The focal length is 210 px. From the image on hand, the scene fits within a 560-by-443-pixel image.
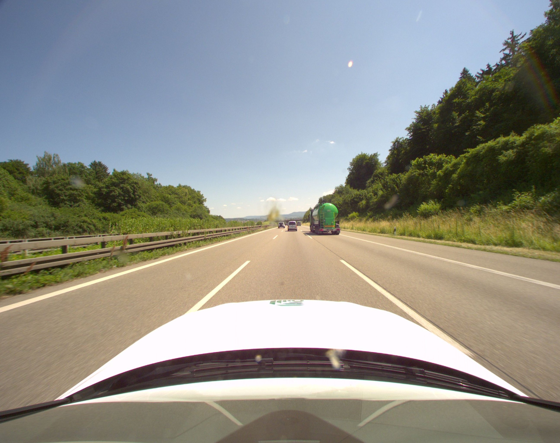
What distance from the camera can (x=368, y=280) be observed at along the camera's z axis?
5.31 m

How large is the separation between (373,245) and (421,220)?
39.2 ft

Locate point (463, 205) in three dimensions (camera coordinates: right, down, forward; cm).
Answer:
(1671, -136, 1946)

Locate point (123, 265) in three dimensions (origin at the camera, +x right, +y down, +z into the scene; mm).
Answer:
(-5908, 1627, 7731)

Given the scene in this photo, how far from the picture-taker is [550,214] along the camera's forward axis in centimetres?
1155

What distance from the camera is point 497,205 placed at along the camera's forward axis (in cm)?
1511

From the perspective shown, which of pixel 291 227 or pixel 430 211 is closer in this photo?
pixel 430 211

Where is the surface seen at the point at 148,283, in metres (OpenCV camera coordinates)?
(-3.52, 1.61, 5.44)

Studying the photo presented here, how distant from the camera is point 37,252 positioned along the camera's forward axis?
7.46 meters

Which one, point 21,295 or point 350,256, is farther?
point 350,256

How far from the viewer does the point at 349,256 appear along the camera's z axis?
8970 mm

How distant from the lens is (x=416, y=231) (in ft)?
63.8

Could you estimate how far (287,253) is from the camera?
33.4ft

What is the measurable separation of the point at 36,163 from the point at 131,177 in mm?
18795

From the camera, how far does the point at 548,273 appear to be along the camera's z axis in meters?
5.62

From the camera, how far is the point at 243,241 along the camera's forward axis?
18.3 m

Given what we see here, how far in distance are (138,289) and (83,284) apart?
181 centimetres

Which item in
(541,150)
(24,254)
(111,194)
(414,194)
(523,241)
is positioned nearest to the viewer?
(24,254)

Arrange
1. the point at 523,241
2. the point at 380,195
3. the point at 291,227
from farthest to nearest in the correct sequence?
the point at 380,195
the point at 291,227
the point at 523,241

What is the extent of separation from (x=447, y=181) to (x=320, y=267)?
2286cm

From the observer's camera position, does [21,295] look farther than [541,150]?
No

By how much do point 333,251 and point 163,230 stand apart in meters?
9.26

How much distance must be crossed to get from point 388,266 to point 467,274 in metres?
1.97
